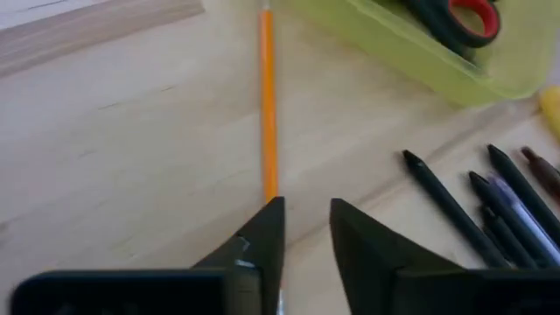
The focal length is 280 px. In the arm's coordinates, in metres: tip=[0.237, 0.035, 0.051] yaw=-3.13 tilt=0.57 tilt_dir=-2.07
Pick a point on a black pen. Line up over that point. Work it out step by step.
Black pen: at (418, 170)
Going straight down, the gripper lands at: (271, 207)
Gap right in the image: about 0.094 m
Gap up in the image: about 0.023 m
Image right, in the arm's axes = (cos(yaw), sin(yaw)) = (cos(-3.13), sin(-3.13)) = (-1.000, -0.012)
Image up, in the arm's axes = (-sin(yaw), cos(yaw)) = (0.012, -1.000)
Move = gap right * image right + gap up * image up = 0.094 * (-1.000, -0.012) + 0.023 * (0.012, -1.000) = (-0.094, -0.024) m
Target = tip + move = (0.237, 0.035) + (-0.094, -0.024) = (0.143, 0.011) m
Length of the move = sqrt((-0.094)^2 + (-0.024)^2) = 0.097 m
Lined up to begin with (within 0.02 m)? 0.097 >= 0.02, so no
